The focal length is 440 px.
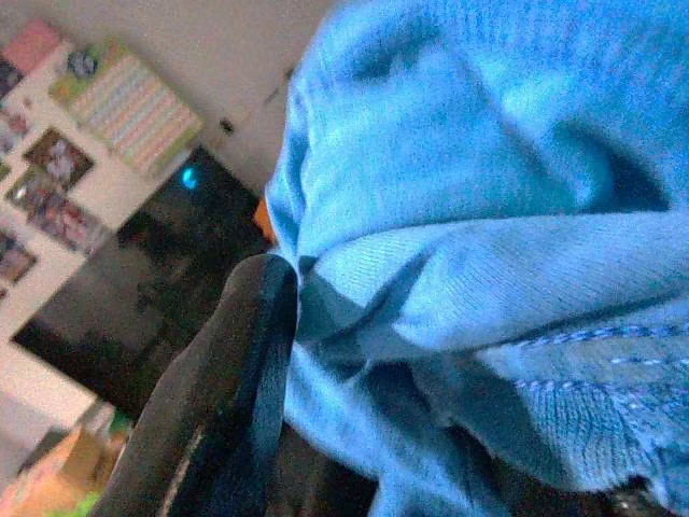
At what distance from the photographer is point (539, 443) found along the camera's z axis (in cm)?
7.1

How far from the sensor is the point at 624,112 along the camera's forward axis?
0.06 metres

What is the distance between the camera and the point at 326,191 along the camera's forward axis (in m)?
0.10

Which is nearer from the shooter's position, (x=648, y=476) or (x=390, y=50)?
(x=648, y=476)

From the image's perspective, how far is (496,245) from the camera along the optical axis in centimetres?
6.5

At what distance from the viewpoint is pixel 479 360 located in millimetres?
76

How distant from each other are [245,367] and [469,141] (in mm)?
53

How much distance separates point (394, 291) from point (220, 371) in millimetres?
33

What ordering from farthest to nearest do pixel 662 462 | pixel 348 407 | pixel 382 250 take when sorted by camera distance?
pixel 348 407
pixel 382 250
pixel 662 462

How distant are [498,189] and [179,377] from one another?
5.9 centimetres

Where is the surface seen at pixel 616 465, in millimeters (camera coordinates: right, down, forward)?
(39, 31, 64)

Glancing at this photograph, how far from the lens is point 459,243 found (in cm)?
6.9

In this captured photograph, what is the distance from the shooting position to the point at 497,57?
2.73 inches

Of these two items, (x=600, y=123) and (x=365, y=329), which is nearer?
(x=600, y=123)

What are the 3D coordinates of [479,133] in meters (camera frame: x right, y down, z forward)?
(0.022, -0.022, 0.076)

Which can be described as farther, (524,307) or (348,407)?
(348,407)

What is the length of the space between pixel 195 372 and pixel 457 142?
5.8 centimetres

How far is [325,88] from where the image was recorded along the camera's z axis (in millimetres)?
101

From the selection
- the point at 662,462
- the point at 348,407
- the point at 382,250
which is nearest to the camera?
the point at 662,462

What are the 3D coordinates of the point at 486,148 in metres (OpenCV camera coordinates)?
(0.023, -0.019, 0.075)

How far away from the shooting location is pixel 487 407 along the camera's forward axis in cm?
7.7
